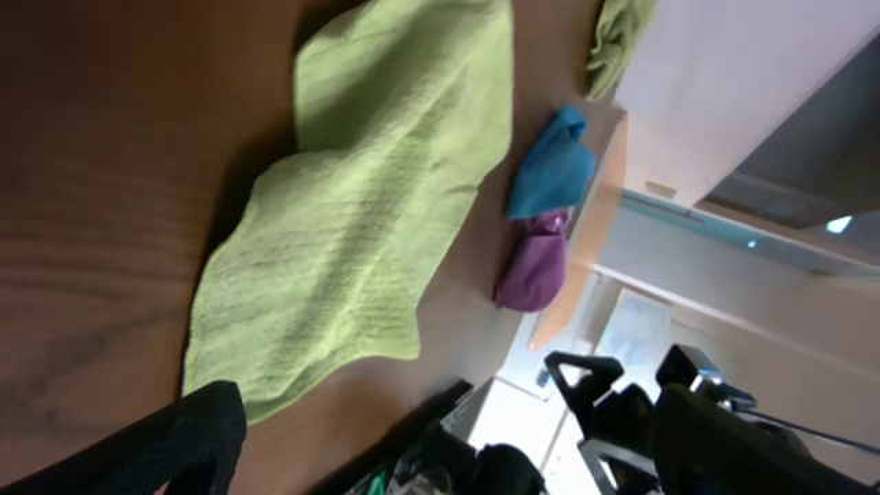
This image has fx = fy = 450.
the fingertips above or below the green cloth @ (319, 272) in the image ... Below.
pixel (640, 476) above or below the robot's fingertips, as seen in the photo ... Below.
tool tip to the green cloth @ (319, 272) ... 18.8 centimeters.
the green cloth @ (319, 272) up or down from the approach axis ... Down.
